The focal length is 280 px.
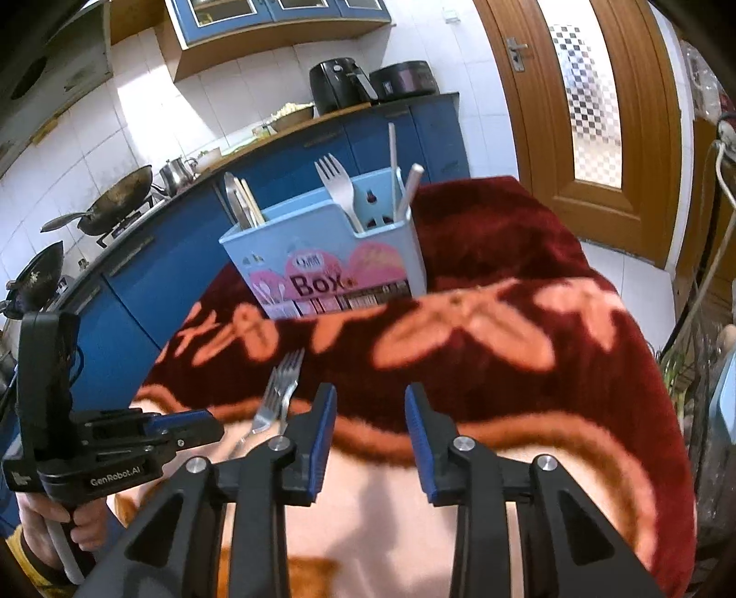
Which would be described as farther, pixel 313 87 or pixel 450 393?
pixel 313 87

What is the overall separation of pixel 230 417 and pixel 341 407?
4.33 inches

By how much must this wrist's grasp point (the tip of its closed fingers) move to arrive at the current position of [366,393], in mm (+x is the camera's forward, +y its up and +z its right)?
(69, -17, -3)

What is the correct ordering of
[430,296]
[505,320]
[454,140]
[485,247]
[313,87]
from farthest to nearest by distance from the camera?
[454,140], [313,87], [485,247], [430,296], [505,320]

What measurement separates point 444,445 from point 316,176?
2.902ft

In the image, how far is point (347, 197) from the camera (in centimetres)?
25.6

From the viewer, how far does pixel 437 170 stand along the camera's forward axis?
1165 mm

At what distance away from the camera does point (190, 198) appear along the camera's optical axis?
56.7cm

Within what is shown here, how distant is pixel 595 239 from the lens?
41.13 inches

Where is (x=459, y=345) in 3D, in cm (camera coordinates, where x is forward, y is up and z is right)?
(20.3, -2.0, 6.8)

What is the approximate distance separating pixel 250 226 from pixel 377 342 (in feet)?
0.65

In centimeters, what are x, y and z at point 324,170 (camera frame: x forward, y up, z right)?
(24.9, 14.6, -4.3)

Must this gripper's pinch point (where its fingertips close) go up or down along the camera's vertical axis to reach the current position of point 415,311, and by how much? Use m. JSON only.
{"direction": "up", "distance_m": 0.043}

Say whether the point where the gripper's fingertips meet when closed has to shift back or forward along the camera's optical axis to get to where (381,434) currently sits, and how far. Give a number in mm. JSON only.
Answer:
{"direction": "forward", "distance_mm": 41}

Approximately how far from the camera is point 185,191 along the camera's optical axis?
53.2 cm

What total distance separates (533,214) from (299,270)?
0.927ft

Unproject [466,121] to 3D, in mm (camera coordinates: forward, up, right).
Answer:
(1141, 1031, 509)

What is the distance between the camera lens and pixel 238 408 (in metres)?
0.23

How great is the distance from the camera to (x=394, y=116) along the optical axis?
898 mm

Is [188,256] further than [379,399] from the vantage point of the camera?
Yes

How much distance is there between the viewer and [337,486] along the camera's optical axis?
0.15m

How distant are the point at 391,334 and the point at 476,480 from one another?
175 mm

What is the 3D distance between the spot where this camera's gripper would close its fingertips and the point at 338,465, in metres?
0.07

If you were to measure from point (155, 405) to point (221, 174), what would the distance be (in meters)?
0.60

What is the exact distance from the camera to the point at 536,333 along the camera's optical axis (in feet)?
0.60

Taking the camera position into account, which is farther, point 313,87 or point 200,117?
point 313,87

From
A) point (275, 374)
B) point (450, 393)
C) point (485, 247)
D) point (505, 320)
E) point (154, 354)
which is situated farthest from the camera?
point (154, 354)
